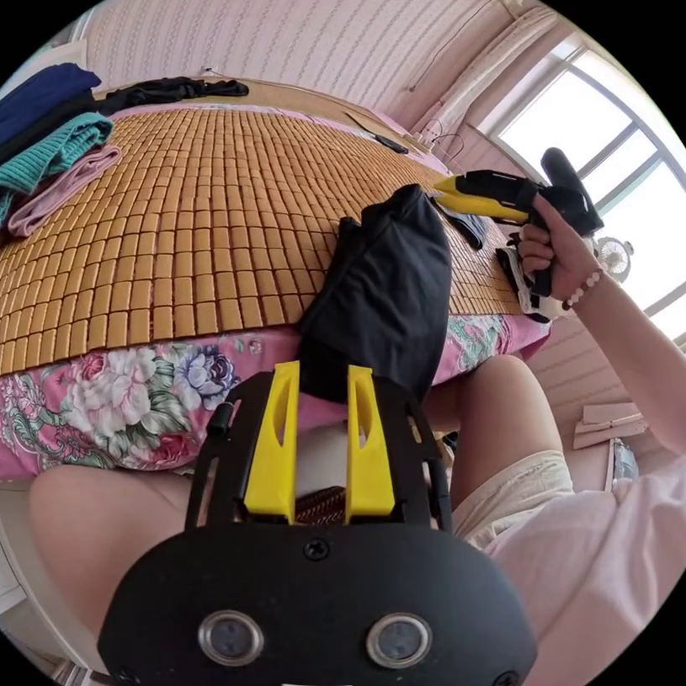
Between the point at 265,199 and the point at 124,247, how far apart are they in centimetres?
26.3

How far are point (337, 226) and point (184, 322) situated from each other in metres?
0.337

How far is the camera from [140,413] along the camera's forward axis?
0.604ft

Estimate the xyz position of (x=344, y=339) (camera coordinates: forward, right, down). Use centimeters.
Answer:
(30.0, 0.2, -0.4)

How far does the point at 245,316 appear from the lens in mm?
275

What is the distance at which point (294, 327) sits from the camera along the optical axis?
0.302m

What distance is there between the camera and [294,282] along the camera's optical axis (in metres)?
0.329

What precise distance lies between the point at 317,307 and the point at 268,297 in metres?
0.066

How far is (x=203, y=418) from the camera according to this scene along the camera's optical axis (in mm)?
219

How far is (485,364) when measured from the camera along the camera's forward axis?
51.2cm

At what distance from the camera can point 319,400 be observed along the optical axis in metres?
0.296

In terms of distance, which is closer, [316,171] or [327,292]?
[327,292]

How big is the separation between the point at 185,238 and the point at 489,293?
2.475 ft

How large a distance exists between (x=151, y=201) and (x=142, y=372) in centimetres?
30.0

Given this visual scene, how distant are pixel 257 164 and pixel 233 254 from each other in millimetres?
318

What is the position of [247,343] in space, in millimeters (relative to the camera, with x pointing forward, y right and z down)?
(264, -112, 0)

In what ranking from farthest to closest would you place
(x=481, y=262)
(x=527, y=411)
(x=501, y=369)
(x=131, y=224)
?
(x=481, y=262), (x=501, y=369), (x=527, y=411), (x=131, y=224)

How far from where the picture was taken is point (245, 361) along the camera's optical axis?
10.12 inches

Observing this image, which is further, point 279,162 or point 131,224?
point 279,162

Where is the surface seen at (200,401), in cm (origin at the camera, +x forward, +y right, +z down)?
(22.1, -15.3, 6.2)

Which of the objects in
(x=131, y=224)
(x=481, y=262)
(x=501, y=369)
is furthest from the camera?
(x=481, y=262)

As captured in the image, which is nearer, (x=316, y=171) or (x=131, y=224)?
(x=131, y=224)

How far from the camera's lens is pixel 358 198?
540 millimetres
